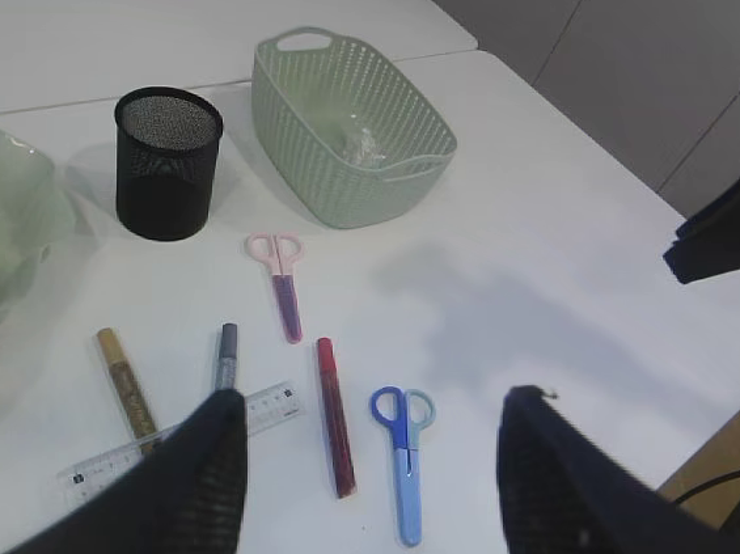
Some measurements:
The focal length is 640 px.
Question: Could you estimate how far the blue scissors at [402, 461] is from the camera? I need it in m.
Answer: Approx. 0.479 m

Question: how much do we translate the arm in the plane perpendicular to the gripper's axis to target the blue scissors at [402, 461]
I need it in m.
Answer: Right 0.025 m, down 0.236 m

